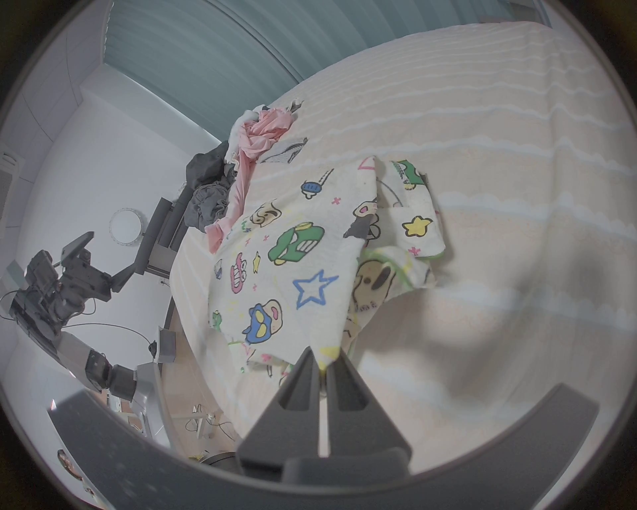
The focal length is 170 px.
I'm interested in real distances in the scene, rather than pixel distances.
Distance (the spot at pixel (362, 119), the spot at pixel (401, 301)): 11.7 inches
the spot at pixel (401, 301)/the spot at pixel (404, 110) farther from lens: the spot at pixel (404, 110)
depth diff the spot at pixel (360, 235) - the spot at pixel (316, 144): -8.0 inches
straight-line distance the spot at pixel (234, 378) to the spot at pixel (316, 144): 16.6 inches
